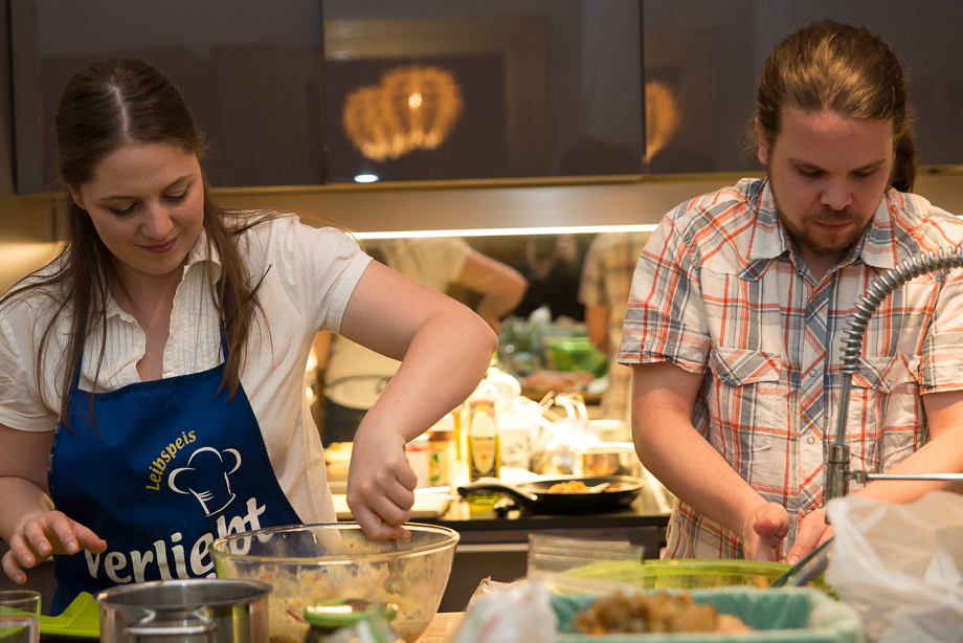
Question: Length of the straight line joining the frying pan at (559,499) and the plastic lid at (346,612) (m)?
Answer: 1.07

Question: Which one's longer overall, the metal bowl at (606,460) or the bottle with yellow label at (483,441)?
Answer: bottle with yellow label

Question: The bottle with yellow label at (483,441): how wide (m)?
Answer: 0.06

